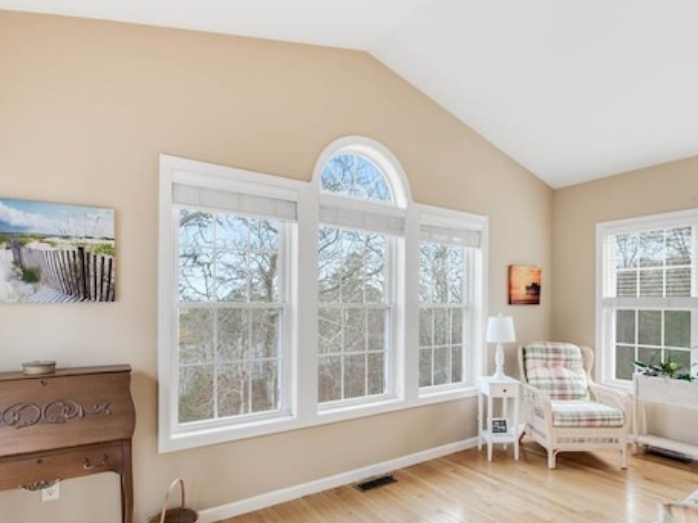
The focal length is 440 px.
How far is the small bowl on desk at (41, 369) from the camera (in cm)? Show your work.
Endpoints: (21, 368), (56, 367)
True size ≈ 16.6 cm
Apparent size = sqrt((56 - 21)^2 + (368 - 367)^2) = 35 px
Distance from the camera = focal length * true size / apparent size = 440 * 16.6 / 35 = 208.7 cm
